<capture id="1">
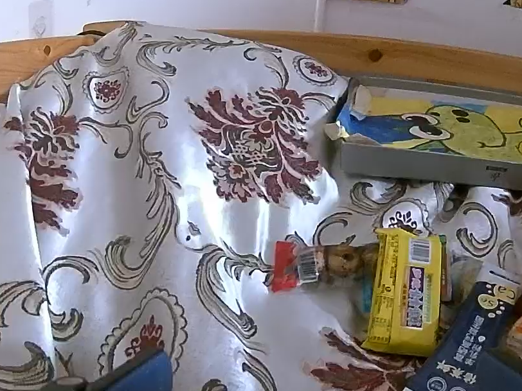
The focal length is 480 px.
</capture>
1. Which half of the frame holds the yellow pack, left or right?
right
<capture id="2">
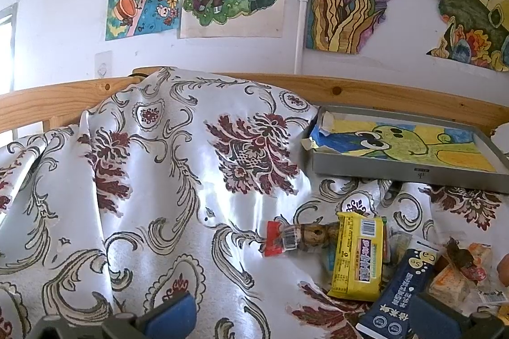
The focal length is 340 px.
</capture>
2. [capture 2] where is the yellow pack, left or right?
right
